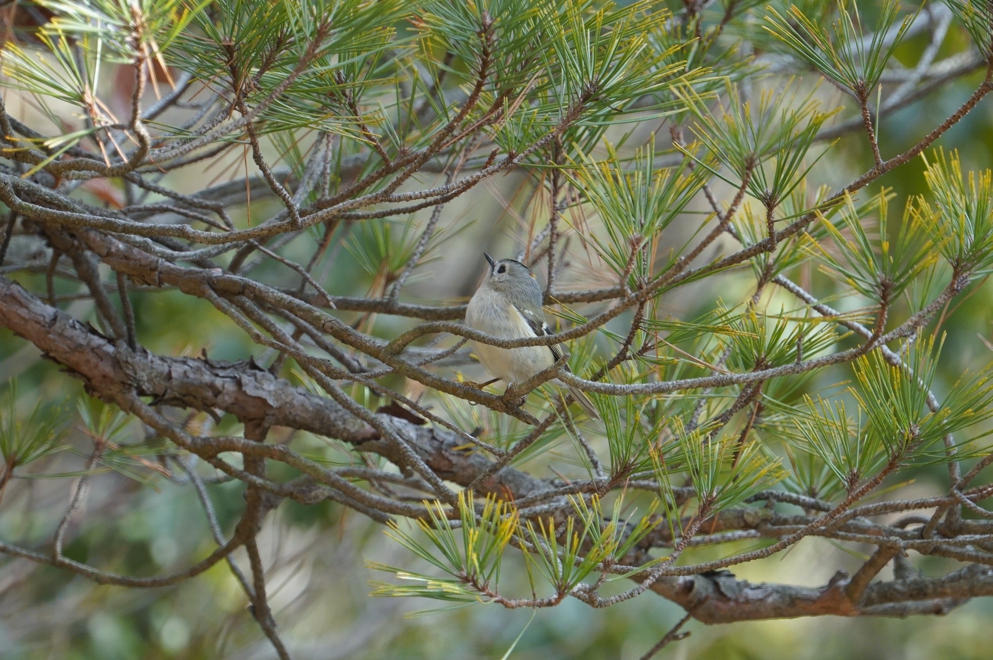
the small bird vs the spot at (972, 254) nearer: the spot at (972, 254)
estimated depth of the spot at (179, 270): 45.2 centimeters
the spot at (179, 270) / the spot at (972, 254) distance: 29.4 centimeters
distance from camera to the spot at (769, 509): 47.7 centimeters
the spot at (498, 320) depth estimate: 50.3 centimeters
